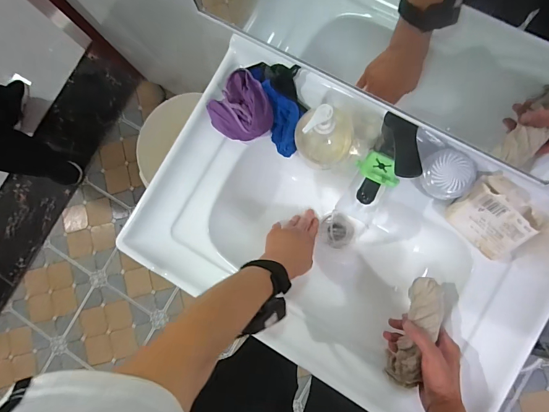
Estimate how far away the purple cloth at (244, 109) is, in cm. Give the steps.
Opposite edges: (225, 85), (270, 130)
Real size ≈ 10.0 cm
Size in pixels = √((270 - 225)² + (130 - 85)²) = 64 px
Focal length ≈ 350 px
Distance from the camera = focal length × real size / size in pixels = 350 × 10.0 / 64 = 54.7 cm
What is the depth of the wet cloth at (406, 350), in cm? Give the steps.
Opposite edges: (434, 279), (399, 385)
Real size ≈ 15.7 cm
Size in pixels = √((434 - 399)² + (385 - 279)²) = 112 px
Distance from the camera = focal length × real size / size in pixels = 350 × 15.7 / 112 = 49.1 cm
